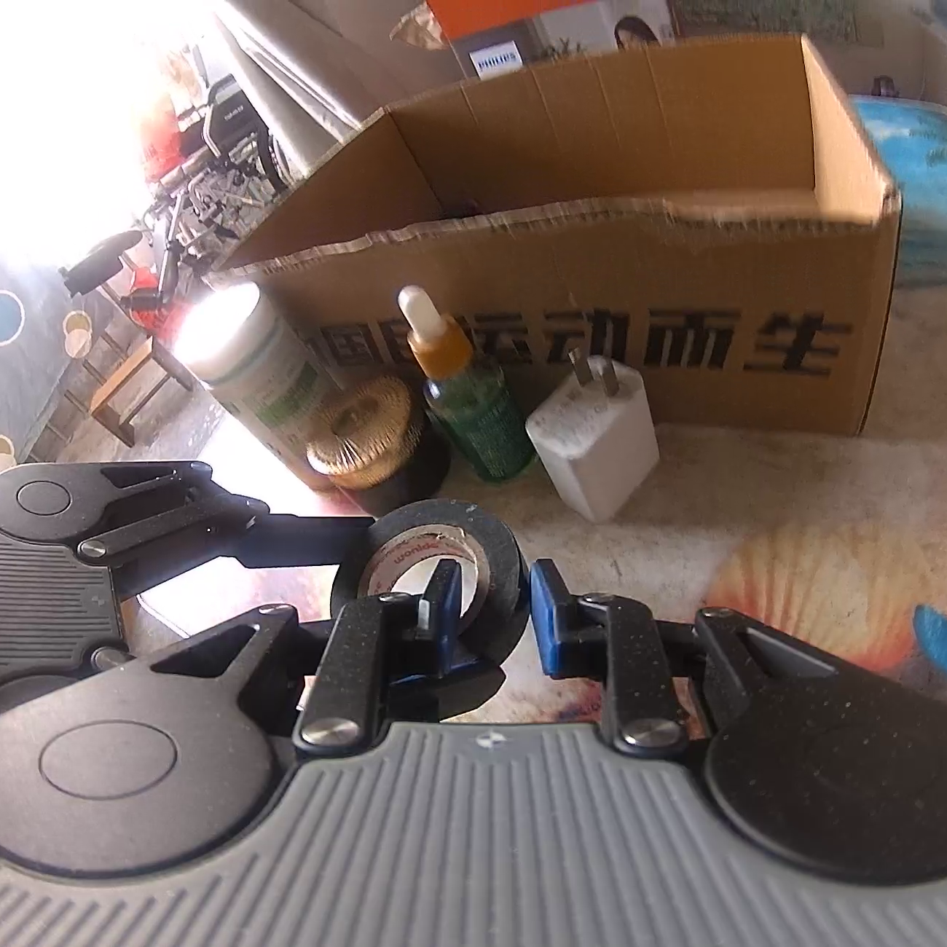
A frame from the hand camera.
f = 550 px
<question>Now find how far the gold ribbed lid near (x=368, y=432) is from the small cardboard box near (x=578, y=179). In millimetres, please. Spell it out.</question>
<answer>Two hundred sixty-three millimetres</answer>
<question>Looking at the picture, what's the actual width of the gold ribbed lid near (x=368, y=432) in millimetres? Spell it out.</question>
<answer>Fifty-seven millimetres</answer>
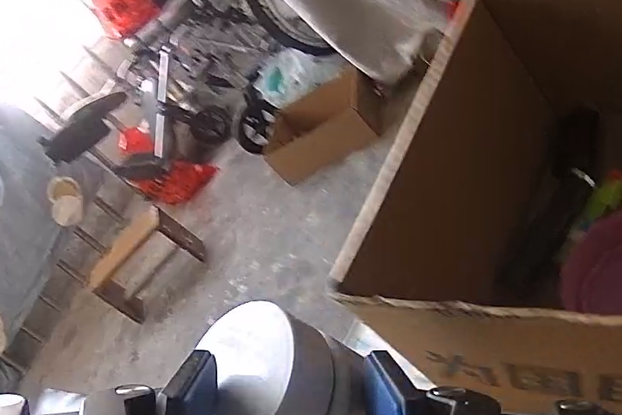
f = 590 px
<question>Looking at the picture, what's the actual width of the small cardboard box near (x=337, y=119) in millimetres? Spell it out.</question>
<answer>Three hundred forty-nine millimetres</answer>
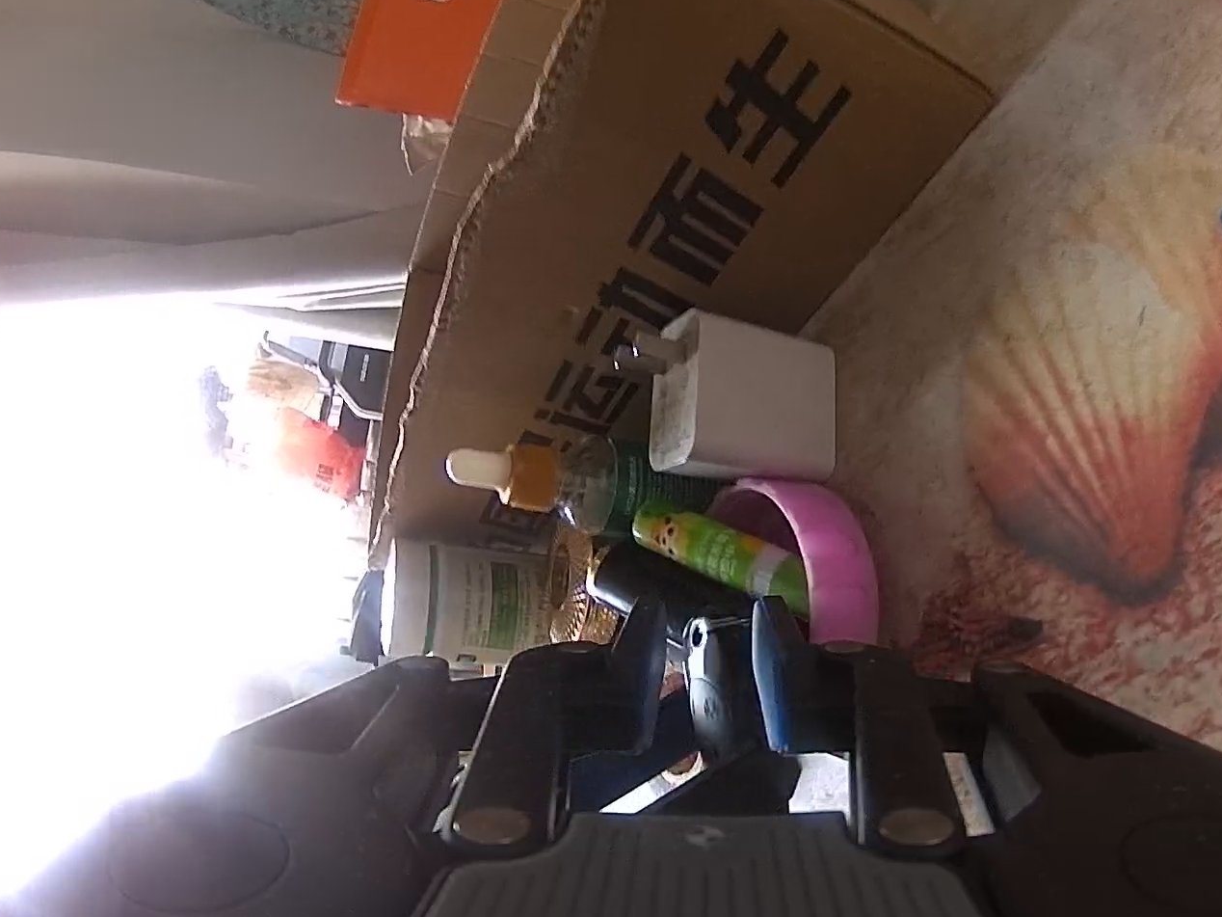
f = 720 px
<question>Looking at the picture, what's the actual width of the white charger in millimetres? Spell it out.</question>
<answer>Fifty-five millimetres</answer>
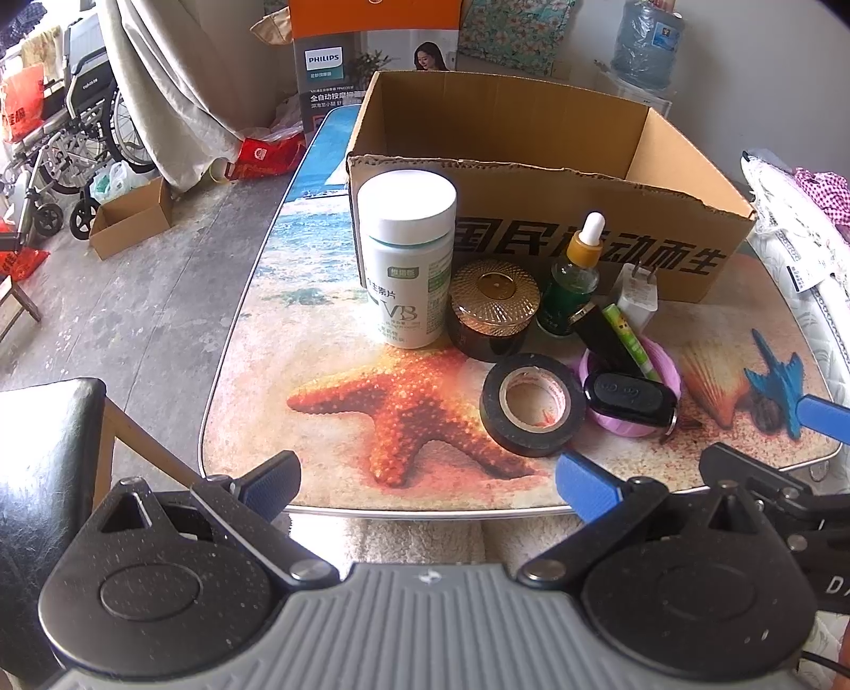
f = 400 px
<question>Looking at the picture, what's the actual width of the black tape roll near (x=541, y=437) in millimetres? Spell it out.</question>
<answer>Sixty-six millimetres</answer>
